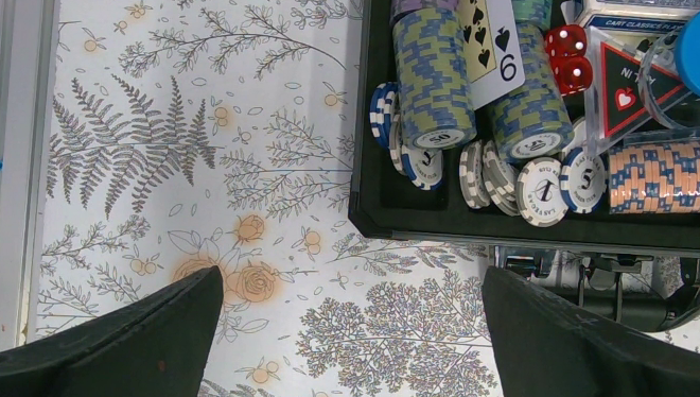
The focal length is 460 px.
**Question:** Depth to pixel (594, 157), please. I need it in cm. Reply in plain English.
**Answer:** The estimated depth of pixel (594, 157) from the camera is 26.6 centimeters.

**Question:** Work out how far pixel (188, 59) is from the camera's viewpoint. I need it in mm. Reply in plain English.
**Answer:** The z-distance from the camera to pixel (188, 59) is 330 millimeters.

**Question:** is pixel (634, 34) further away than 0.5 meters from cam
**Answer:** Nope

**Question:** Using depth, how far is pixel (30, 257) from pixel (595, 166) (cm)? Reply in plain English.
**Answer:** Measured in 3D, the distance from pixel (30, 257) to pixel (595, 166) is 40.1 centimeters.

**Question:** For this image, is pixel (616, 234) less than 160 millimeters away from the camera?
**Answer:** Nope

